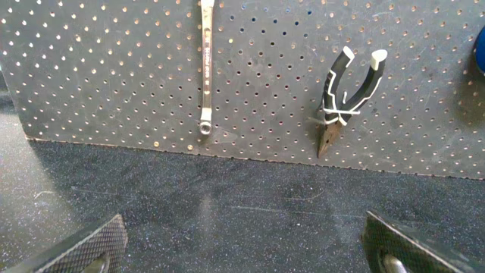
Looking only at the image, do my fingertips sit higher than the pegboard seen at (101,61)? no
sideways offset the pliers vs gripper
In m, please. right 0.112
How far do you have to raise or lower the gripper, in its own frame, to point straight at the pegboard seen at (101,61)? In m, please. up 0.019
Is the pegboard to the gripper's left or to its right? left
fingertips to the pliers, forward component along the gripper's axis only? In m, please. 0.225
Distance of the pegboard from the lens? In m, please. 0.326
